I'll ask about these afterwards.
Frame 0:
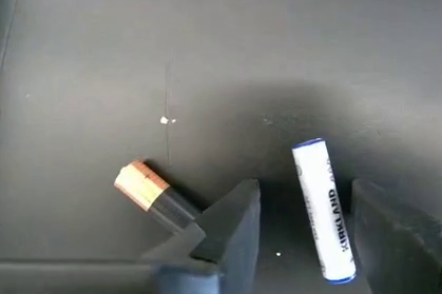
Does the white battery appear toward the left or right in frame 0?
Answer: right
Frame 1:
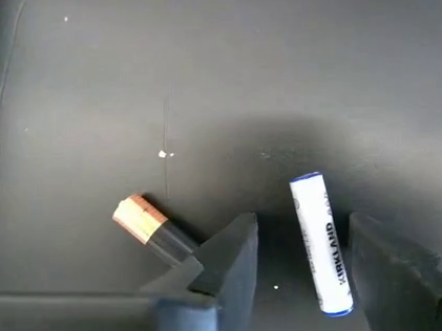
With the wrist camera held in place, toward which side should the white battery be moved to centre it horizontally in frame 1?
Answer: left
